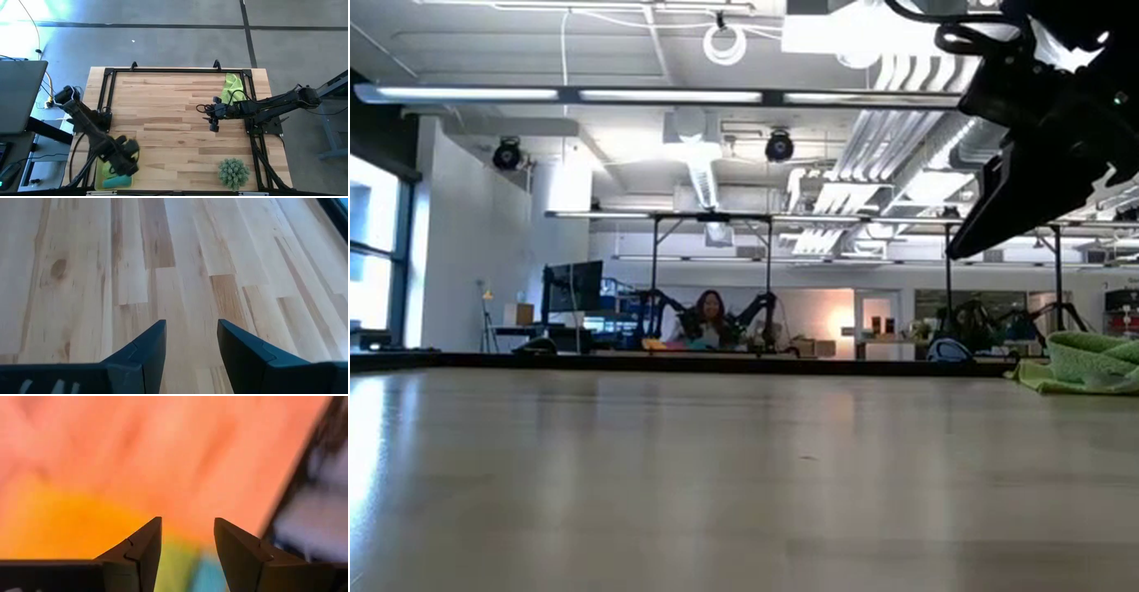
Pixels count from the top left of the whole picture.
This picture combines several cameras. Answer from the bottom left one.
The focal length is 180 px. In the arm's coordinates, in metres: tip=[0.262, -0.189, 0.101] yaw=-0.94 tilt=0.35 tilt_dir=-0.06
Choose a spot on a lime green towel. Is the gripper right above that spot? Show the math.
Lime green towel: at (179, 570)
Spot straight below the gripper: (163, 503)
Error right in the picture ~ 0.021 m
Error up in the picture ~ -0.091 m
Picture right, in the arm's axes = (cos(yaw), sin(yaw)) = (cos(-0.94), sin(-0.94)) = (0.590, -0.808)
Picture up, in the arm's axes = (-sin(yaw), cos(yaw)) = (0.808, 0.590)
Move = error right * picture right + error up * picture up = 0.021 * (0.590, -0.808) + (-0.091) * (0.808, 0.590) = (-0.061, -0.071) m
Target = tip + move = (0.262, -0.189) + (-0.061, -0.071) = (0.201, -0.260) m
Length of the move = sqrt((-0.061)**2 + (-0.071)**2) = 0.094 m
Lined up (within 0.02 m)? 0.094 >= 0.02, so no
